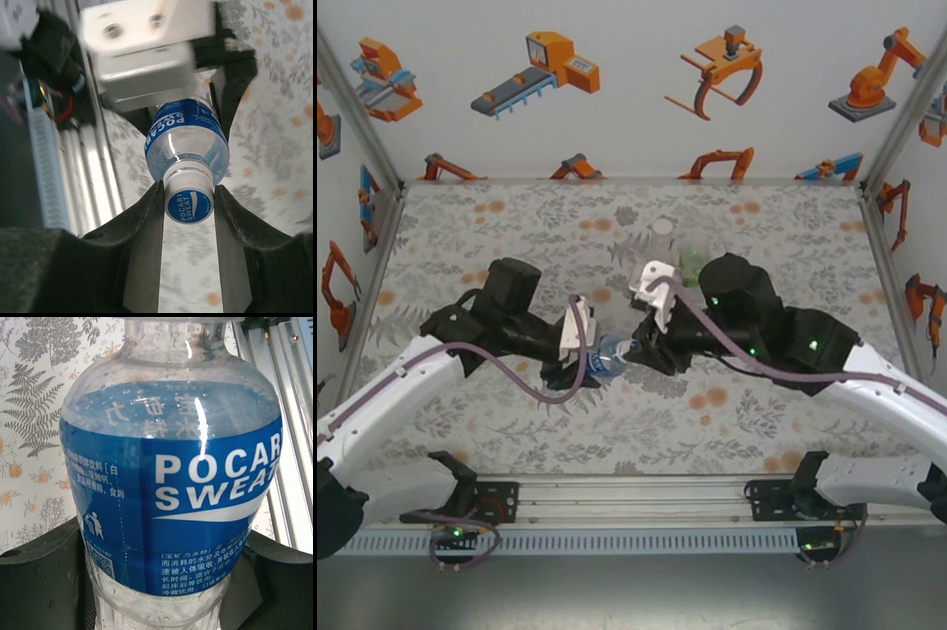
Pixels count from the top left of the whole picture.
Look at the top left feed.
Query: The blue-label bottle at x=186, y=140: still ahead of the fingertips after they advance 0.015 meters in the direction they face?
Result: Yes.
